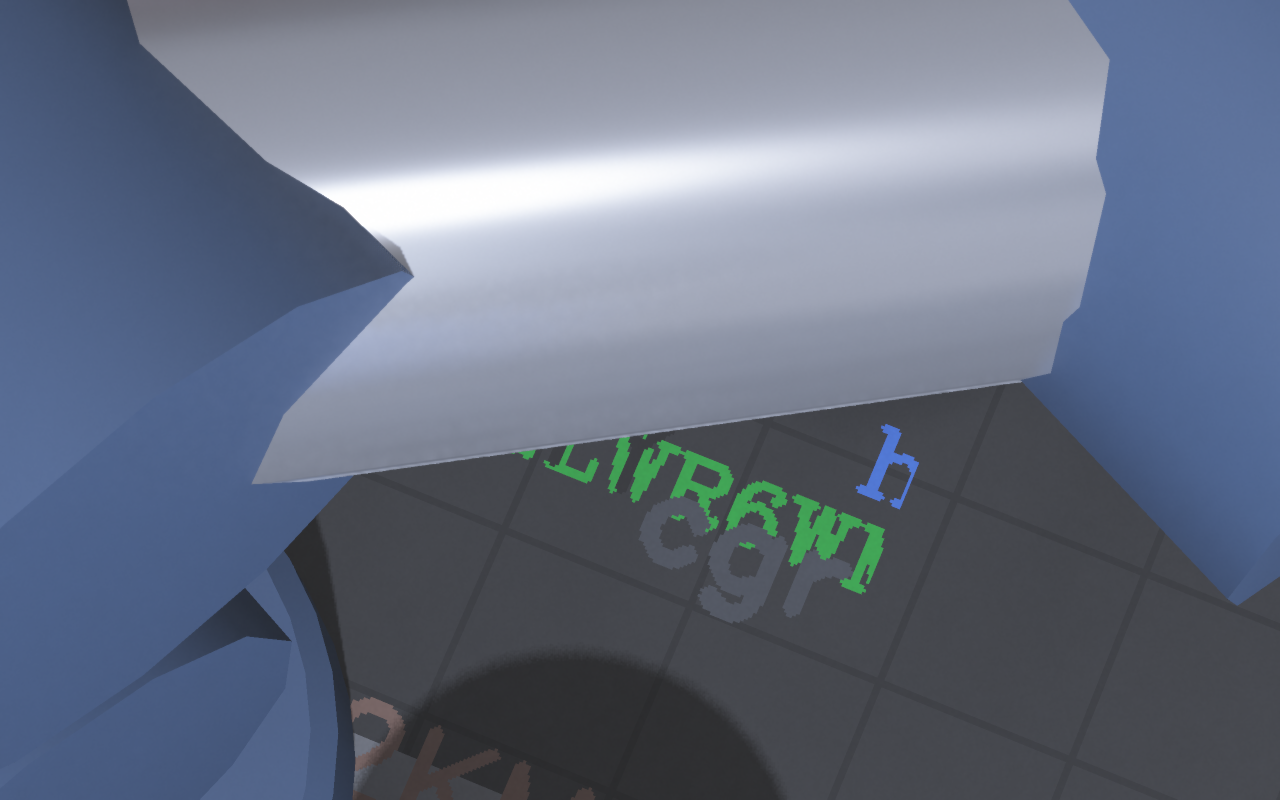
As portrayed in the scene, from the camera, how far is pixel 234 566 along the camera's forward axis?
18.61 inches

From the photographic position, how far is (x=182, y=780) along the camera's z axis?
539 millimetres

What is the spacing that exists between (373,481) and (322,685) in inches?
2.08

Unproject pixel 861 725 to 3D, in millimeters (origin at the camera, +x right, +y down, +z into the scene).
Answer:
(37, 55, 668)

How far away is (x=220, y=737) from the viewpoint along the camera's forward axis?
535mm

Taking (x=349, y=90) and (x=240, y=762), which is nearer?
(x=349, y=90)

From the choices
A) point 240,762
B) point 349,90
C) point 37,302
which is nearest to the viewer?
point 37,302

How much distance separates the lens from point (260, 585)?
0.641m

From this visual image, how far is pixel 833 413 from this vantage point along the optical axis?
2.235 ft

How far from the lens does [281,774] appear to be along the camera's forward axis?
63.3 centimetres

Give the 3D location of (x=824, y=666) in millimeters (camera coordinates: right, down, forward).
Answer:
(31, 45, 670)

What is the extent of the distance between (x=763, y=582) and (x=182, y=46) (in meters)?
0.264

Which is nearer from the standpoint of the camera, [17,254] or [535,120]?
[17,254]

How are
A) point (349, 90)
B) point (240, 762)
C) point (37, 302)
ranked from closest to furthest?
point (37, 302) → point (349, 90) → point (240, 762)

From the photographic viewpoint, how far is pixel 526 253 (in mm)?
435

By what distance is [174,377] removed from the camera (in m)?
0.403

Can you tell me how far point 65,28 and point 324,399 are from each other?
5.0cm

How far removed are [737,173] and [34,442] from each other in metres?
0.087

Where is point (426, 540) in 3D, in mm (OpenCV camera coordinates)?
(-36, 24, 678)

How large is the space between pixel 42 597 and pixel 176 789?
0.387 ft

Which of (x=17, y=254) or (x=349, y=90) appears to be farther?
(x=349, y=90)

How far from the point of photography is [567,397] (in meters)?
0.450

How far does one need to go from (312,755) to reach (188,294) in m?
0.237
